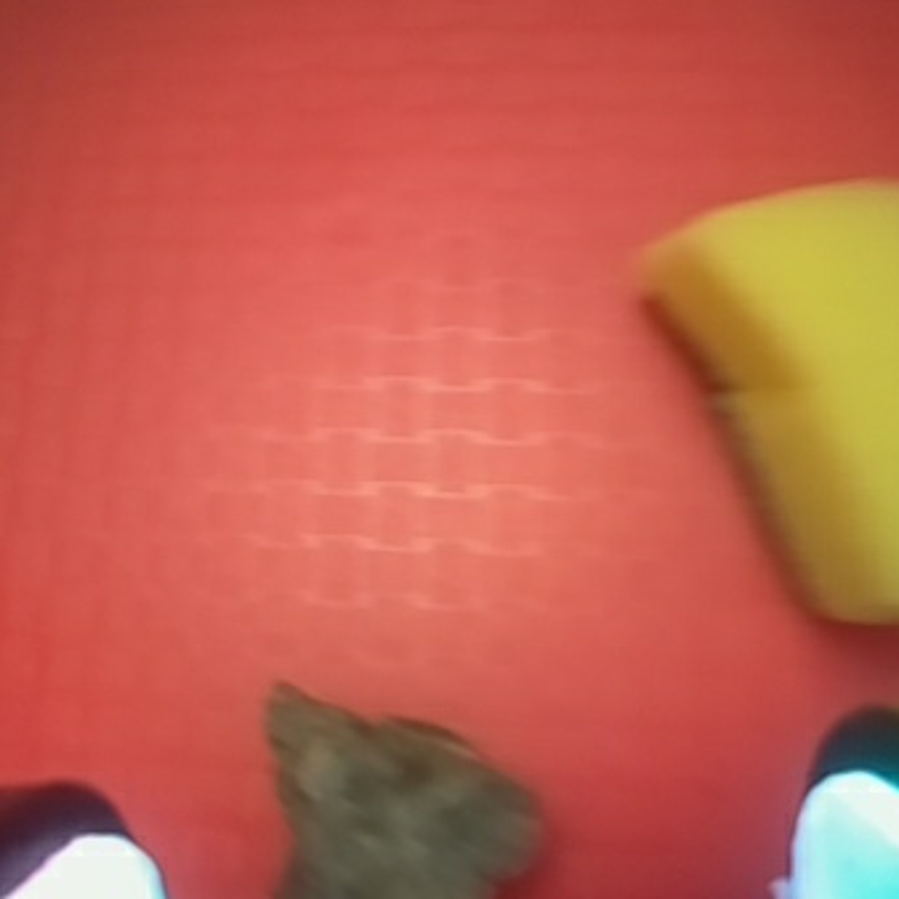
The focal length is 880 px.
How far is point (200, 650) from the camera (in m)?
0.132
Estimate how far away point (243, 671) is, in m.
0.131
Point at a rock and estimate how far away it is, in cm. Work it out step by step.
Position in the image: (389, 847)
Edge pixels: (287, 851), (537, 848)
Size in pixels = sqrt((537 - 287)^2 + (851 - 848)^2) = 250 px
Real size: about 2.9 cm
Depth = focal length * real size / size in pixels = 880 * 2.9 / 250 = 10.2 cm
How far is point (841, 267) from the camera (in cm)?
10.4
